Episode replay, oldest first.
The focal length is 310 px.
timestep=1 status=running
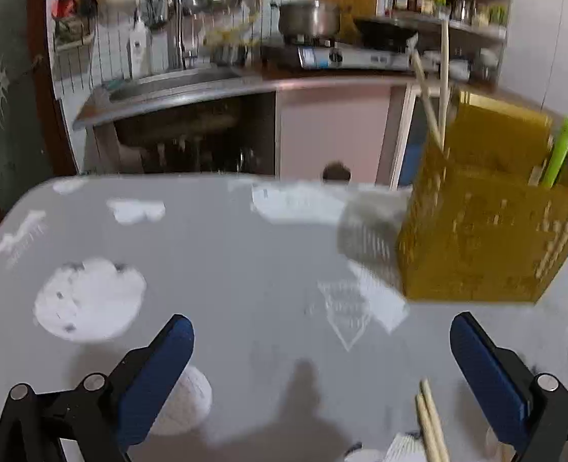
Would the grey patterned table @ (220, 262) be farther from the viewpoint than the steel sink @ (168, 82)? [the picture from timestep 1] nope
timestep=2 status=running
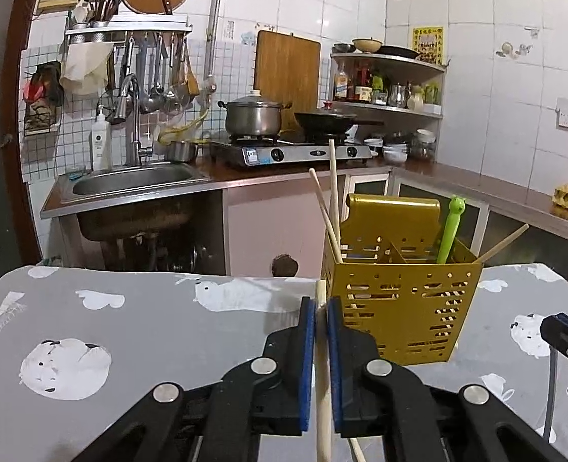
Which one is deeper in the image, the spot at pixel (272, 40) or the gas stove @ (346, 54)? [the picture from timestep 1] the spot at pixel (272, 40)
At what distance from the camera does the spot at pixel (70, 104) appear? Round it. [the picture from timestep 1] roughly 1.05 metres
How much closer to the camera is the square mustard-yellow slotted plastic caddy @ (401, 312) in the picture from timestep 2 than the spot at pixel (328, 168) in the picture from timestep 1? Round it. 0.97 metres
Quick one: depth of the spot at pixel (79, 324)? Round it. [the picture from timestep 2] roughly 0.32 metres
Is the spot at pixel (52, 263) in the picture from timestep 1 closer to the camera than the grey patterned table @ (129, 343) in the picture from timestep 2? yep
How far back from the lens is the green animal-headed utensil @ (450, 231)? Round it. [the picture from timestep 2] roughly 0.31 metres
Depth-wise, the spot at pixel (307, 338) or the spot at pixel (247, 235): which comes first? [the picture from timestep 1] the spot at pixel (307, 338)
